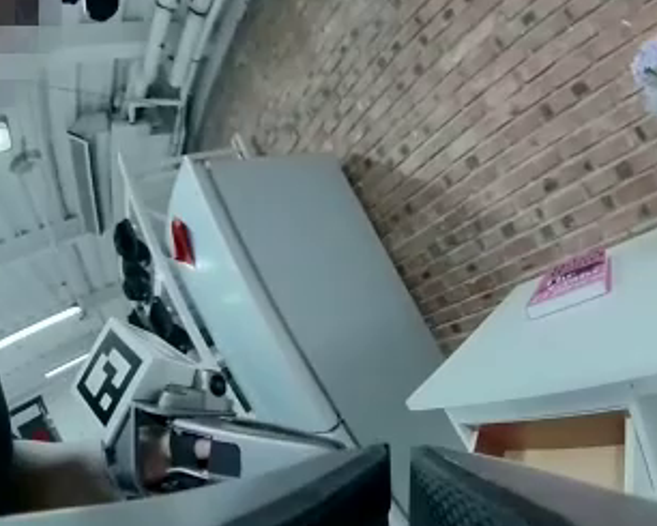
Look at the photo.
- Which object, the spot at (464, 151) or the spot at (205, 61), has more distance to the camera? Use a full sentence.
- Out of the spot at (464, 151) and the spot at (205, 61), the one further from the camera is the spot at (205, 61).
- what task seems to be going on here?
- it's not certain, but it may be putting the pink book away in the drawer or closing the drawer.
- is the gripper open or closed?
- it looks nearly closed, with a small gap
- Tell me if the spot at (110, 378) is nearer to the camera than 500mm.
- yes
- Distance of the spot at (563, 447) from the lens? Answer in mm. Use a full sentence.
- The distance from the camera to the spot at (563, 447) is 437mm.
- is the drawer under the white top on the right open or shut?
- it's open, and you can see the wooden inside.
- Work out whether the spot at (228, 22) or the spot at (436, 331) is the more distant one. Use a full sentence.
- From the camera's viewpoint, the farther of the spot at (228, 22) and the spot at (436, 331) is the spot at (228, 22).
